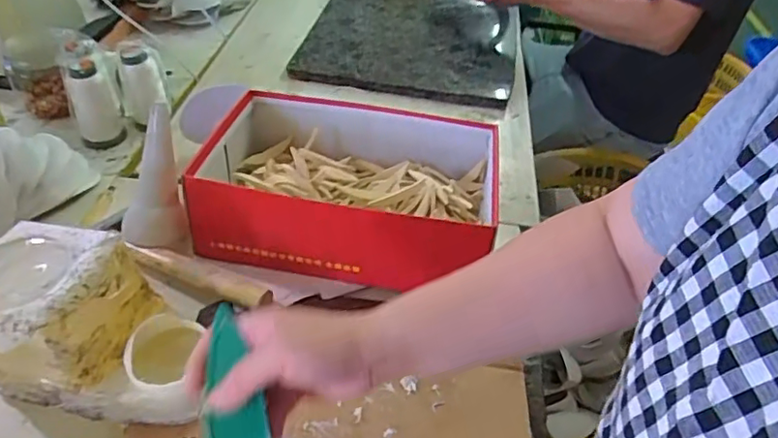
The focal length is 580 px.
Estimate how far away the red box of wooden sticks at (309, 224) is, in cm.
67.3
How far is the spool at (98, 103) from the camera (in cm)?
79.7
